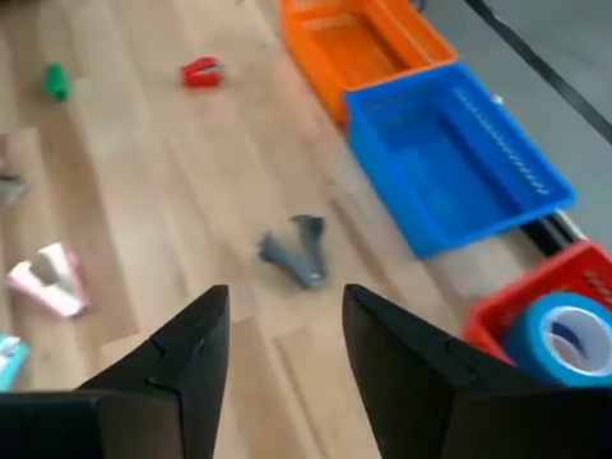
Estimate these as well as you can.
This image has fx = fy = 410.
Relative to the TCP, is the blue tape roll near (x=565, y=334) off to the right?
Yes
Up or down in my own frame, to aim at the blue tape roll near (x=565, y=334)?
Down
